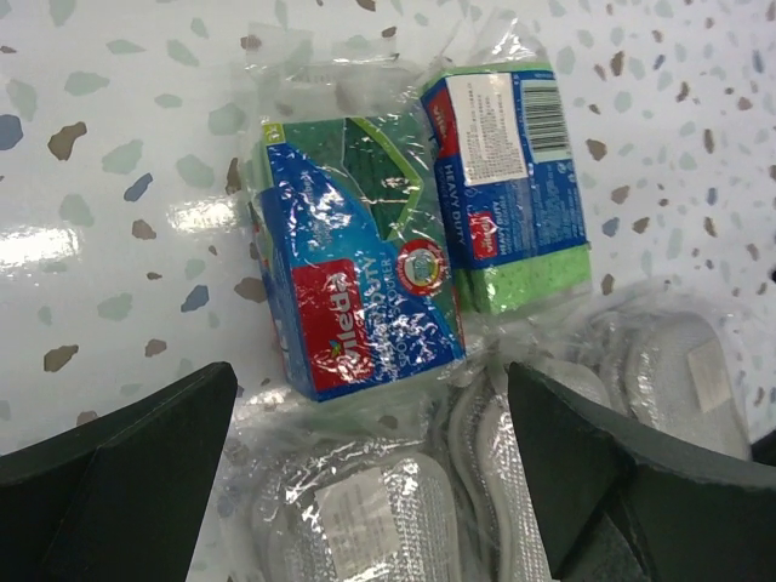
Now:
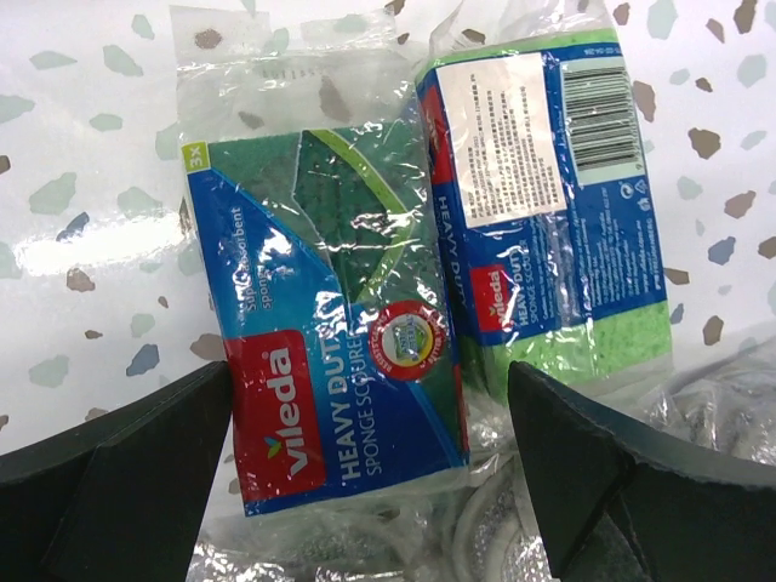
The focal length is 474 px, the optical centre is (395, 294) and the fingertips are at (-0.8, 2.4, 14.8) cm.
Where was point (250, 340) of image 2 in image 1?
[318, 266]
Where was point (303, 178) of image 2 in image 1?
[348, 151]
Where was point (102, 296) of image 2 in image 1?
[162, 244]
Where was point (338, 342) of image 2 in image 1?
[376, 268]
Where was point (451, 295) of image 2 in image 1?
[449, 237]
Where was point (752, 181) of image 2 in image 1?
[626, 178]
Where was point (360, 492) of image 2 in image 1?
[396, 380]
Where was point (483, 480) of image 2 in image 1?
[469, 381]
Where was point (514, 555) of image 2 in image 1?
[496, 432]
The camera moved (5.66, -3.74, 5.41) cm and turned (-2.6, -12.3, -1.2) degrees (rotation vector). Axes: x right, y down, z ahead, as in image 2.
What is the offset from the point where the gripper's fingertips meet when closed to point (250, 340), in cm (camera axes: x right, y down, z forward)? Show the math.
Match in image 1: (318, 266)
Lens distortion: small
With the camera's turn undone = (318, 266) rotated by (2.6, 12.3, 1.2) degrees = (421, 244)
Shift in x = 421 - 250 = 171 px
Pixels from centre = 421 - 395 = 26 px
Depth = (focal length · move right - pixels from centre · move ahead) / shift = (474 · 5.66 - 26 · 5.41) / 171 = (2682.84 - 140.66) / 171 = 2542.18 / 171 = 14.9 cm
Right of the camera = (x - centre x) · depth / focal length = (250 - 395) · 14.9 / 474 = -4.6 cm
Down from the camera = (y - centre y) · depth / focal length = (340 - 294) · 14.9 / 474 = 1.4 cm
From the fingertips = (right, down, depth) - fingertips = (-4.6, 1.4, 14.9) - (-0.8, 2.4, 14.8) = (-3.8, -1.0, 0.1) cm
Between the fingers? maybe
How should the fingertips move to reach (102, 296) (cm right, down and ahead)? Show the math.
Match in image 1: (162, 244)
Lens distortion: small
With the camera's turn undone = (162, 244) rotated by (2.6, 12.3, 1.2) degrees = (278, 223)
Shift in x = 278 - 102 = 176 px
Pixels from centre = 278 - 395 = -117 px
Depth = (focal length · move right - pixels from centre · move ahead) / shift = (474 · 5.66 - (-117) · 5.41) / 176 = (2682.84 - (-632.97)) / 176 = 3315.81 / 176 = 18.8 cm
Right of the camera ≈ -11.8 cm
Down from the camera ≈ 0.1 cm
From the fingertips = (right, down, depth) - fingertips = (-11.8, 0.1, 18.8) - (-0.8, 2.4, 14.8) = (-11.0, -2.3, 4.0) cm
Between the fingers? no
